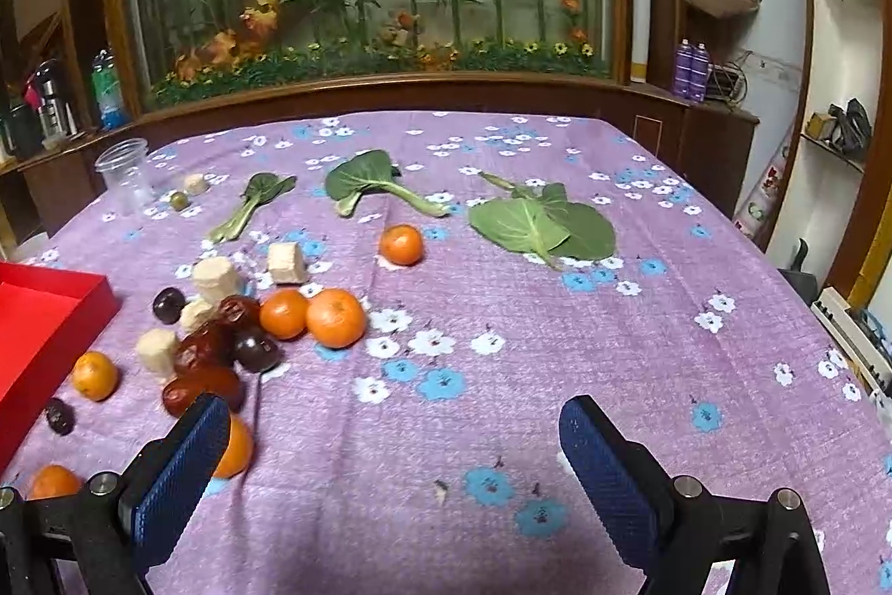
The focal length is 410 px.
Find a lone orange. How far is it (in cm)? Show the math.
Location: (401, 245)
Edge pixels: (378, 245), (425, 245)
Apparent size = 425 - 378 = 47 px
Real size ~ 3.6 cm
Distance from the camera = focal length * real size / apparent size = 410 * 3.6 / 47 = 31.4 cm
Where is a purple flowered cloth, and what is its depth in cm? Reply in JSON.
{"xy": [535, 353], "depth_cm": 24.2}
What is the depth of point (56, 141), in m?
1.194
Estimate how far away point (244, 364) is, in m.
0.236
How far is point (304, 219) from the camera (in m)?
0.402
